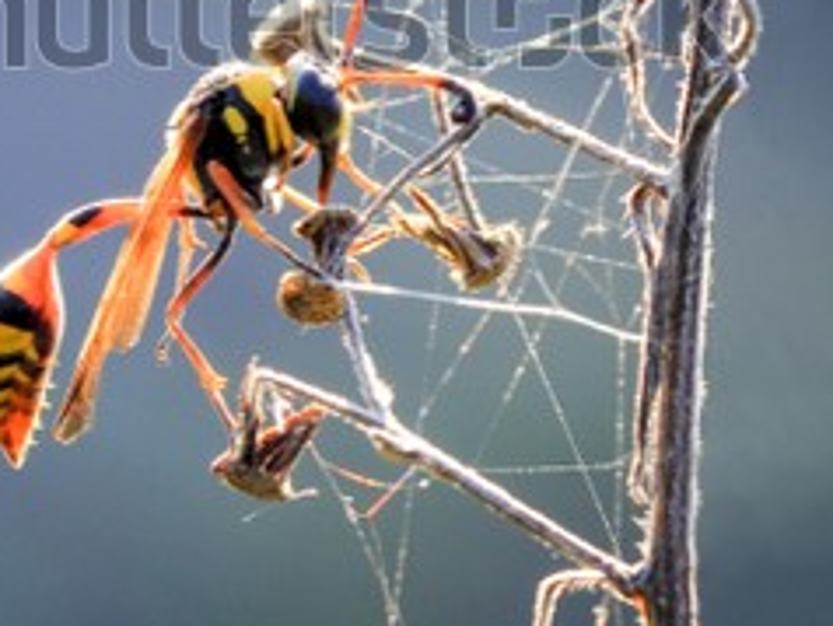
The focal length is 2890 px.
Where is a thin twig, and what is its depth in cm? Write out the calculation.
Location: (460, 477)
Endpoints: (260, 368), (635, 582)
Apparent size = sqrt((635 - 260)^2 + (582 - 368)^2) = 432 px
Real size ≈ 1.9 cm
Distance = focal length * real size / apparent size = 2890 * 1.9 / 432 = 12.7 cm
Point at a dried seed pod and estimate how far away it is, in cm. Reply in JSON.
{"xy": [264, 449], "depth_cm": 14.5}
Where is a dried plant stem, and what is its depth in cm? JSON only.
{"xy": [694, 162], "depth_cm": 13.0}
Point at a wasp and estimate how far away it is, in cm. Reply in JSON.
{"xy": [183, 194], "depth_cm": 15.7}
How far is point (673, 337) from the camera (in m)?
0.130
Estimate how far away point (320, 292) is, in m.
0.137
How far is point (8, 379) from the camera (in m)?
0.161
